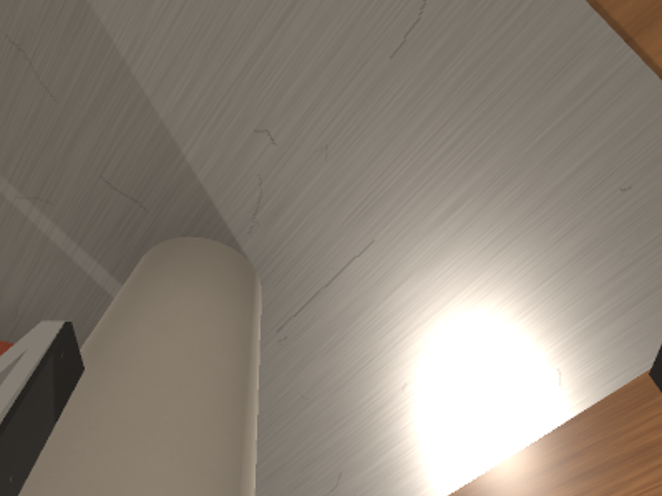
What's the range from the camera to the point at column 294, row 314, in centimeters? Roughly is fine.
The camera is 22 cm from the point at column 294, row 314.
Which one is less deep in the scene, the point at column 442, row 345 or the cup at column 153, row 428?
The closer one is the cup at column 153, row 428.
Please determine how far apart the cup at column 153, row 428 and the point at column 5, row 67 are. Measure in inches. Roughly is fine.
5 in
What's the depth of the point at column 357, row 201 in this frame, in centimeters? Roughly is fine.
About 19 cm.
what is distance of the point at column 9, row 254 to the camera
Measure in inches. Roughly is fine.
I'd say 8 in.
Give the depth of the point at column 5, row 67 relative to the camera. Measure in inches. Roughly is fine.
About 6 in from the camera.
